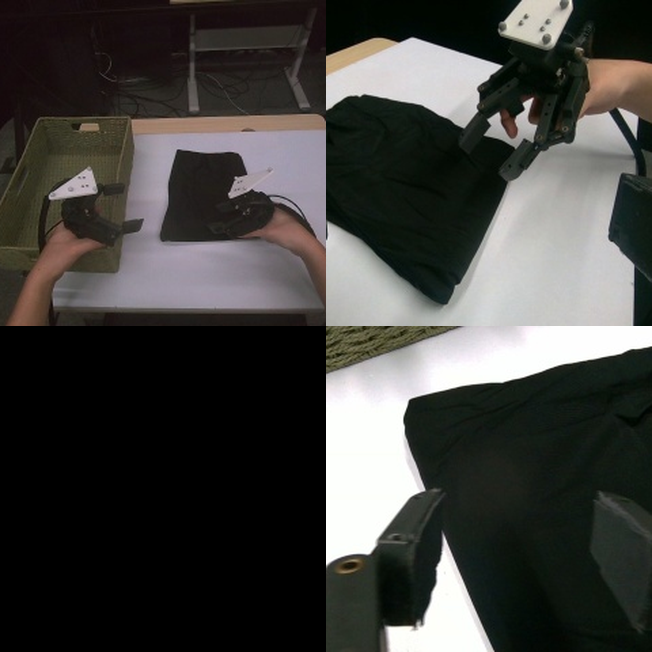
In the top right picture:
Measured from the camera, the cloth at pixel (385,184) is 29.7 cm away.
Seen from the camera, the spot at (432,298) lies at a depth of 22.9 cm.
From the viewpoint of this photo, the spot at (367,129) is 35.9 cm away.
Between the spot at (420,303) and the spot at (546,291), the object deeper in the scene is the spot at (546,291).
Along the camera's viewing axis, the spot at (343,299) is 22.0 cm out.
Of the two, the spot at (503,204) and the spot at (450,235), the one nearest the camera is the spot at (450,235).
